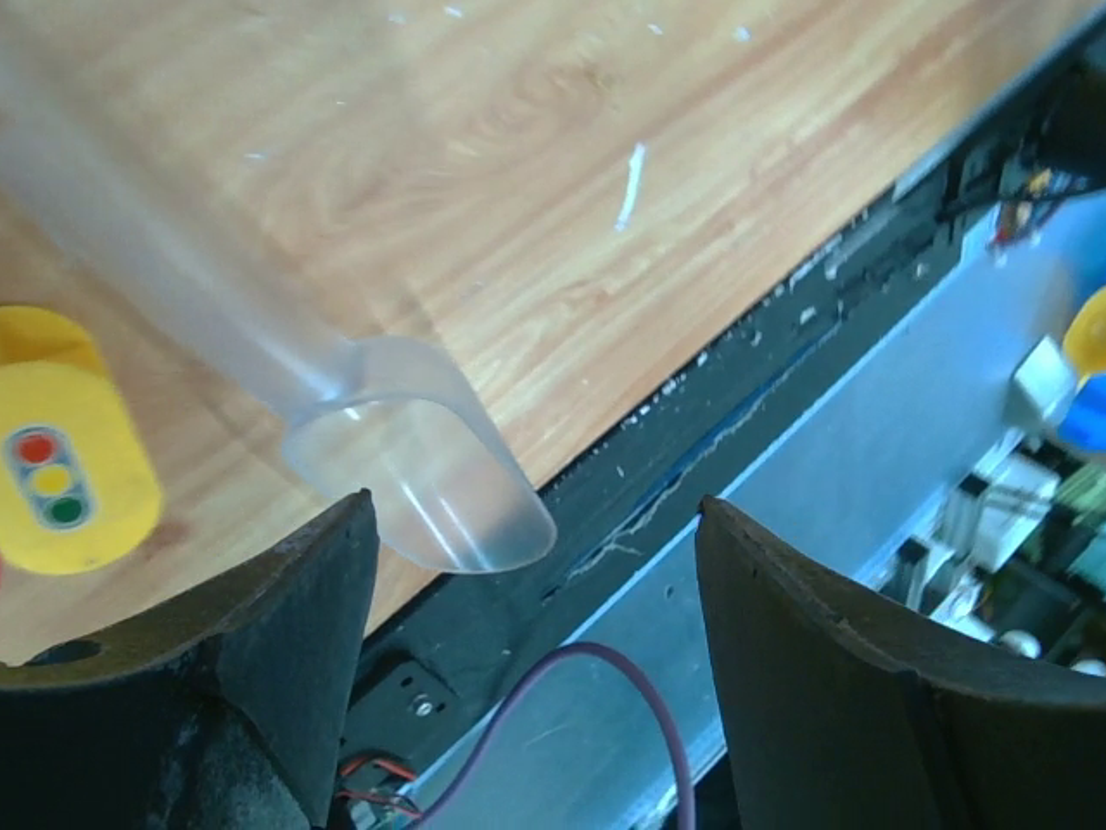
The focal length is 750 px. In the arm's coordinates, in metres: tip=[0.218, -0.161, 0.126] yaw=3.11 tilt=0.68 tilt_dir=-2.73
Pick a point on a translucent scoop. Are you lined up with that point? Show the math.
Translucent scoop: pixel (391, 431)
Going straight down, the gripper lands at: (303, 291)
Error right in the picture: about 0.024 m
Error up in the picture: about -0.065 m
Picture right, in the arm's axes = (cos(yaw), sin(yaw)) = (cos(3.11), sin(3.11)) = (-1.000, 0.032)
Picture up, in the arm's axes = (-sin(yaw), cos(yaw)) = (-0.032, -1.000)
Move = error right * picture right + error up * picture up = 0.024 * (-1.000, 0.032) + (-0.065) * (-0.032, -1.000) = (-0.022, 0.066) m
Goal = tip + move = (0.218, -0.161) + (-0.022, 0.066) = (0.196, -0.095) m
Length of the move = sqrt((-0.022)^2 + 0.066^2) = 0.070 m
Lined up (within 0.02 m)? 0.070 >= 0.02, so no
